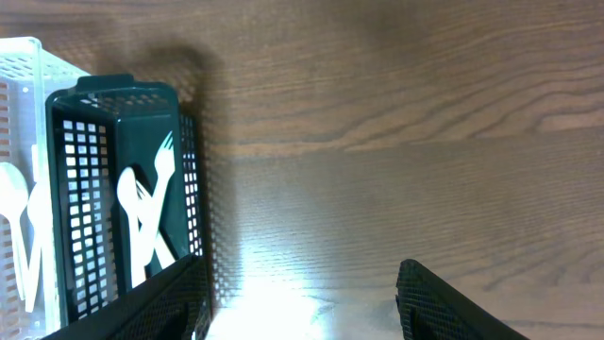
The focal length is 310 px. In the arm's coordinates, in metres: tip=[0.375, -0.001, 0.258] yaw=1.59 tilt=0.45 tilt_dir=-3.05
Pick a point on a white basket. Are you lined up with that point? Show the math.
White basket: pixel (36, 74)
Spot straight below the gripper: (308, 202)
Offset right in the picture ≈ -0.255 m
Offset up in the picture ≈ 0.125 m
Picture right, in the arm's axes = (cos(yaw), sin(yaw)) = (cos(1.59), sin(1.59)) = (-0.019, 1.000)
Picture up, in the arm's axes = (-sin(yaw), cos(yaw)) = (-1.000, -0.019)
Move = offset right * picture right + offset up * picture up = -0.255 * (-0.019, 1.000) + 0.125 * (-1.000, -0.019) = (-0.120, -0.257) m
New position = tip + move = (0.375, -0.001) + (-0.120, -0.257) = (0.255, -0.258) m
Length of the move = sqrt((-0.120)^2 + (-0.257)^2) = 0.284 m
Lined up (within 0.02 m)? 0.284 >= 0.02, so no
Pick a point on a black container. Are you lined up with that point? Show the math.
Black container: pixel (114, 116)
Spot straight below the gripper: (308, 202)
Offset right in the picture ≈ -0.226 m
Offset up in the picture ≈ 0.099 m
Picture right, in the arm's axes = (cos(yaw), sin(yaw)) = (cos(1.59), sin(1.59)) = (-0.019, 1.000)
Picture up, in the arm's axes = (-sin(yaw), cos(yaw)) = (-1.000, -0.019)
Move = offset right * picture right + offset up * picture up = -0.226 * (-0.019, 1.000) + 0.099 * (-1.000, -0.019) = (-0.095, -0.228) m
New position = tip + move = (0.375, -0.001) + (-0.095, -0.228) = (0.280, -0.229) m
Length of the move = sqrt((-0.095)^2 + (-0.228)^2) = 0.247 m
Lined up (within 0.02 m)? 0.247 >= 0.02, so no
